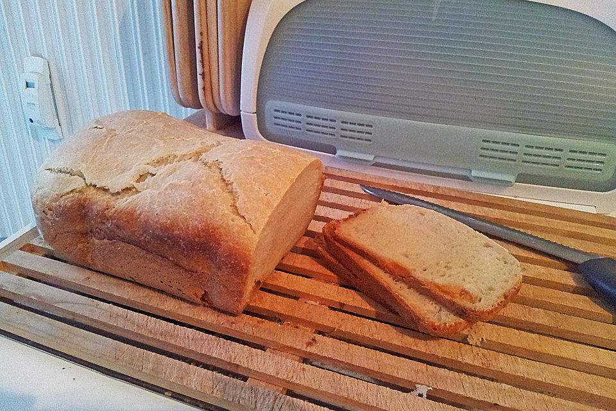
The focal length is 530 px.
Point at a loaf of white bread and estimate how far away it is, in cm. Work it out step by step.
Position in the image: (176, 205)
Edge pixels: (34, 187), (309, 221)
Apparent size = √((309 - 34)² + (221 - 187)²) = 277 px
Physical size ≈ 18.4 cm
Depth = focal length · physical size / apparent size = 530 · 18.4 / 277 = 35.2 cm
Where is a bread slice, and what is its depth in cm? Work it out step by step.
Position in the image: (434, 257)
Edge pixels: (341, 220), (516, 291)
Apparent size = √((516 - 341)² + (291 - 220)²) = 189 px
Physical size ≈ 13.0 cm
Depth = focal length · physical size / apparent size = 530 · 13.0 / 189 = 36.5 cm
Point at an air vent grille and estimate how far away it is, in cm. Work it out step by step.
Position in the image: (543, 156)
Edge pixels: (480, 148), (604, 164)
Apparent size = √((604 - 480)² + (164 - 148)²) = 125 px
Physical size ≈ 10.4 cm
Depth = focal length · physical size / apparent size = 530 · 10.4 / 125 = 44.1 cm
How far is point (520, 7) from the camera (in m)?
0.40
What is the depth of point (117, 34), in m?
0.58
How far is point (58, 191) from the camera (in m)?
0.36
